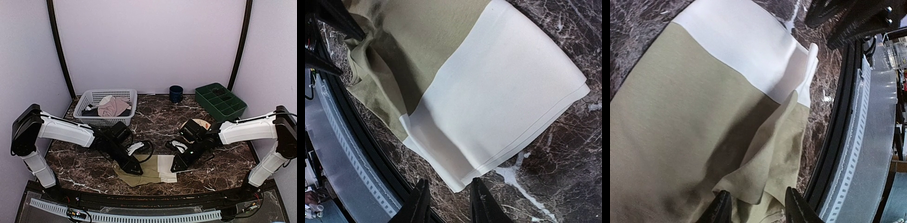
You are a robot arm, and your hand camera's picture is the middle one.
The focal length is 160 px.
Operator: Tell which is farther away: the point at (x=375, y=49) or the point at (x=521, y=24).
Robot: The point at (x=375, y=49)
Operator: Depth-wise, the waistband at (x=504, y=88) or the point at (x=413, y=210): which comes first?
Robot: The point at (x=413, y=210)
Operator: Depth of the point at (x=512, y=213) minus depth of the point at (x=553, y=119)? No need to be exact.
Robot: 1in
Operator: Find the distance between the point at (x=397, y=57) and the point at (x=521, y=24). No need to be exact.
Robot: 4in
